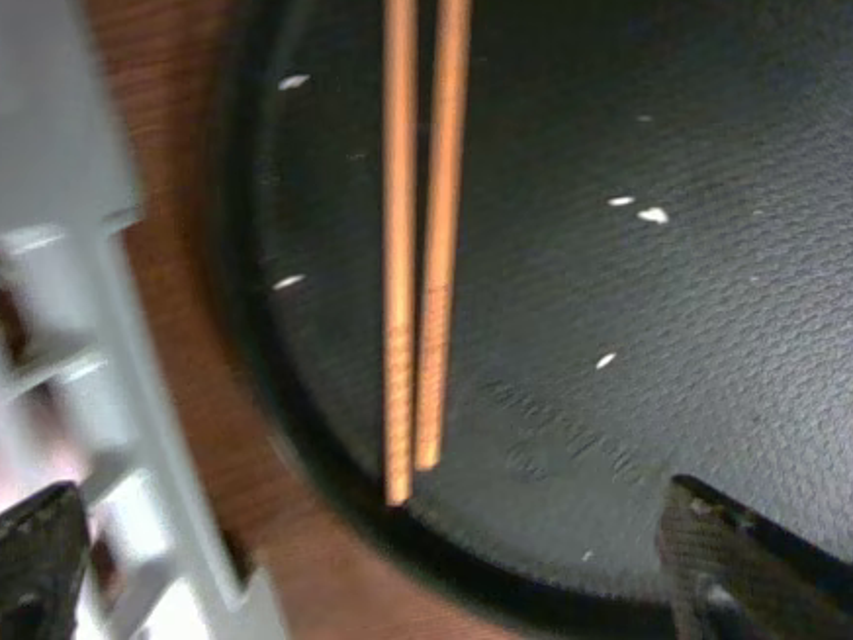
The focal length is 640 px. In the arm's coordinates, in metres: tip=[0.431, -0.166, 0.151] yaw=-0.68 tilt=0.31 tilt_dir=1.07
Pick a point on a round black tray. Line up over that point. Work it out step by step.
Round black tray: pixel (744, 81)
Spot straight below the gripper: (398, 321)
Gap right in the picture ≈ 0.122 m
Gap up in the picture ≈ 0.088 m
Picture right, in the arm's axes = (cos(yaw), sin(yaw)) = (cos(-0.68), sin(-0.68)) = (0.778, -0.629)
Picture up, in the arm's axes = (-sin(yaw), cos(yaw)) = (0.629, 0.778)
Move = gap right × picture right + gap up × picture up = 0.122 × (0.778, -0.629) + 0.088 × (0.629, 0.778) = (0.150, -0.008) m
Target = tip + move = (0.431, -0.166) + (0.150, -0.008) = (0.581, -0.174) m
Distance to move = √(0.150² + (-0.008)²) = 0.150 m
Lined up before the move (within 0.02 m)? 0.150 ≥ 0.02, so no
